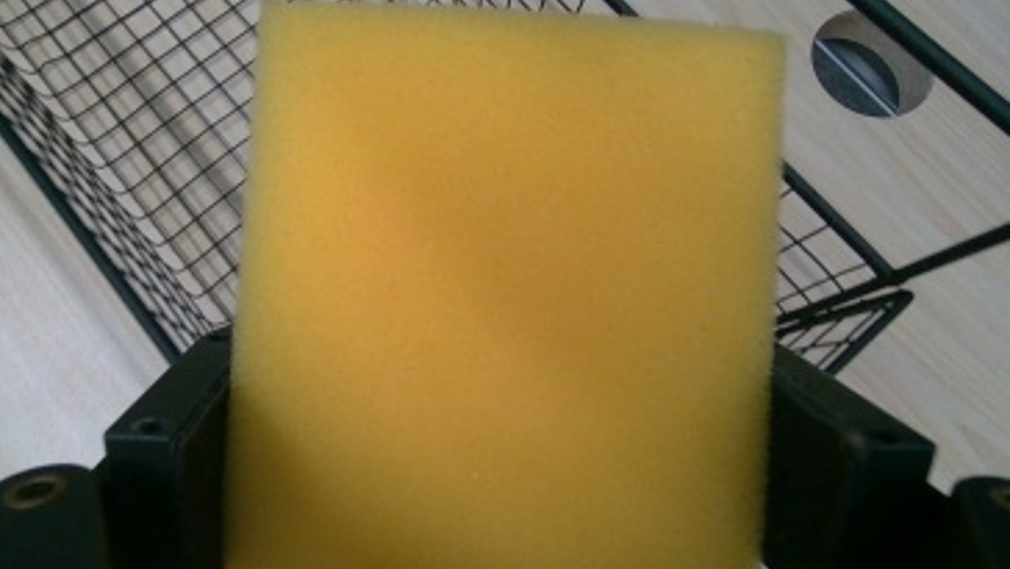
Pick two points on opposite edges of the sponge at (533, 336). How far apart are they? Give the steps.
Actual size ≈ 6.5 cm
Endpoints: (237, 320), (771, 350)
Size in the image = sqrt((771 - 237)^2 + (350 - 320)^2) = 535 px
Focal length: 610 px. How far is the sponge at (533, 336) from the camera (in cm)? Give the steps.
Depth = focal length * actual size / size in the image = 610 * 6.5 / 535 = 7.4 cm
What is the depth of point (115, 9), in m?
0.246
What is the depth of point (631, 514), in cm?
7.2
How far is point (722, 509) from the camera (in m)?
0.073
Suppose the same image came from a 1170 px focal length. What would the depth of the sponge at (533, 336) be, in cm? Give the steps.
Depth = focal length * actual size / size in the image = 1170 * 6.5 / 535 = 14.2 cm
